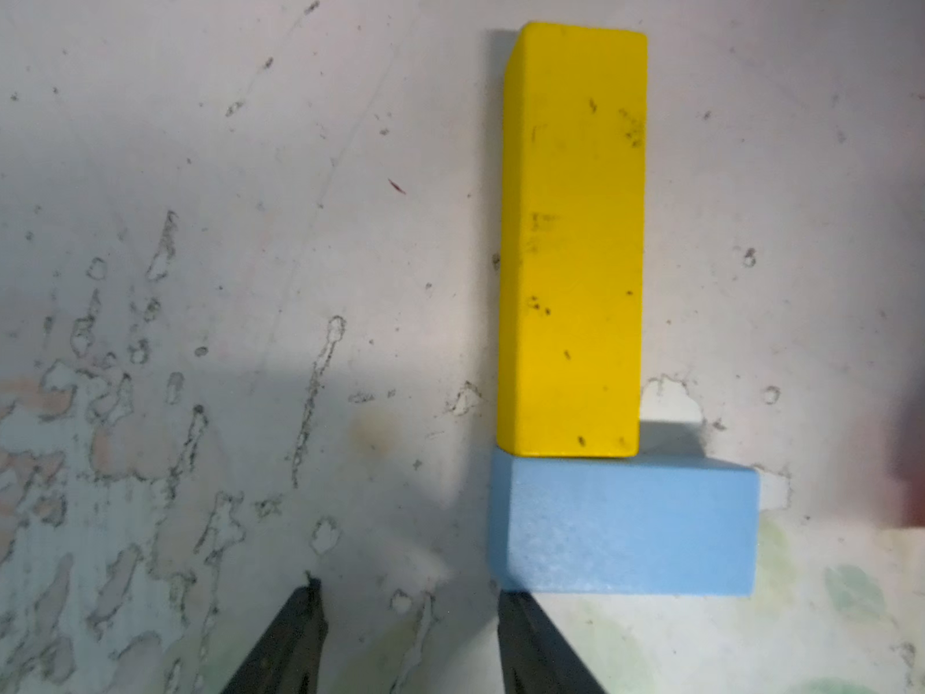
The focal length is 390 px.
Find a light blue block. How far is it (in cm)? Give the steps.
Position in the image: (647, 524)
Endpoints: (620, 593), (626, 459)
Size in the image = √((626 − 620)² + (593 − 459)²) = 134 px
Real size ≈ 2.8 cm
Distance from the camera = focal length × real size / size in the image = 390 × 2.8 / 134 = 8.1 cm
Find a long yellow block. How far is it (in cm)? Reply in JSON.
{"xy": [573, 99], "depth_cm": 8.6}
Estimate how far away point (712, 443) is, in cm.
10.3
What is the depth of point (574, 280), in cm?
8.6
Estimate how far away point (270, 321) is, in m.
0.095
